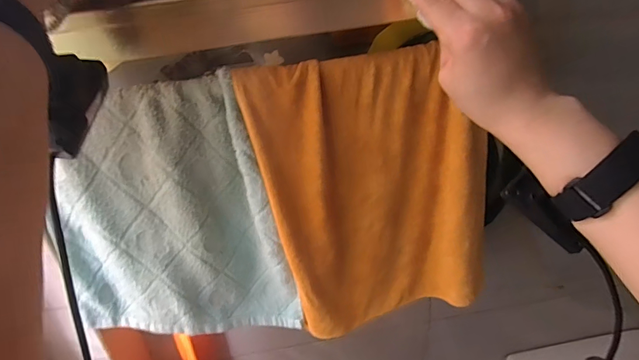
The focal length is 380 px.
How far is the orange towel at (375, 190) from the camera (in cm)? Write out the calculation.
Edge pixels: (271, 66), (336, 337)
Real size ≈ 34.8 cm
Size in the image = sqrt((336 - 271)^2 + (337 - 66)^2) = 279 px
Distance from the camera = focal length * real size / size in the image = 380 * 34.8 / 279 = 47.4 cm
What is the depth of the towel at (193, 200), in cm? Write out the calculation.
Edge pixels: (144, 84), (194, 335)
Real size ≈ 31.8 cm
Size in the image = sqrt((194 - 144)^2 + (335 - 84)^2) = 256 px
Distance from the camera = focal length * real size / size in the image = 380 * 31.8 / 256 = 47.2 cm
